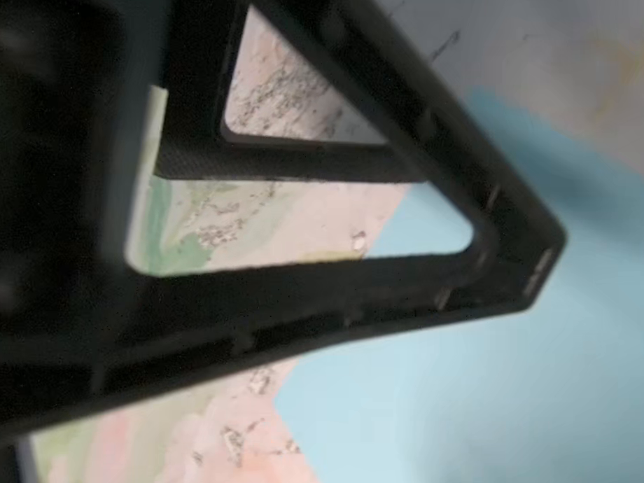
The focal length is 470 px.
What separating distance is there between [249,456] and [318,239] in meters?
0.08

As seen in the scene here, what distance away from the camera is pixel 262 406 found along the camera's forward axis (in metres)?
0.17

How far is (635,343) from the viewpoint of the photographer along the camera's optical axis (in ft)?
0.30

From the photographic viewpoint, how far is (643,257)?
0.315 feet

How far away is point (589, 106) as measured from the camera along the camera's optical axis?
11.5 centimetres

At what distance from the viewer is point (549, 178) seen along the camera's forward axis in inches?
4.62

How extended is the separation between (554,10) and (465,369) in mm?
98

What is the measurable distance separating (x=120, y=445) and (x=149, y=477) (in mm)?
28

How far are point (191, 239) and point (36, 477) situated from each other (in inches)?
6.06

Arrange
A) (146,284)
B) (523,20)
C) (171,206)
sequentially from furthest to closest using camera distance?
(171,206) → (523,20) → (146,284)

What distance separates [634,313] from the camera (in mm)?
94

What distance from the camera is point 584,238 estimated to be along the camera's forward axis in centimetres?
10.7

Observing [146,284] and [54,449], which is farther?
[54,449]

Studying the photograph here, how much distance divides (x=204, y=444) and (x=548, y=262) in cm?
15.6

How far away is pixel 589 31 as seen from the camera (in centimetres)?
12.0

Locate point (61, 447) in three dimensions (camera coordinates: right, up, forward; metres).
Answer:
(-0.128, -0.099, 0.264)

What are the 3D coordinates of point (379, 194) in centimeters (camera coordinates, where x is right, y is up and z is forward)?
(2.0, 1.4, 15.8)

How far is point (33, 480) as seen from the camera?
0.27 m

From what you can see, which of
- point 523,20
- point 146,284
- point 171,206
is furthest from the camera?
point 171,206

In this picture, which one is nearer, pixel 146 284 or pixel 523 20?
pixel 146 284

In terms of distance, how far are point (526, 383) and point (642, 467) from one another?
30 mm

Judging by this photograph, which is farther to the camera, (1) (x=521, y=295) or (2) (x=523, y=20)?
(2) (x=523, y=20)

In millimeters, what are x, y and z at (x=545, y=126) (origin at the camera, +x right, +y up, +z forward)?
(61, 29, 122)
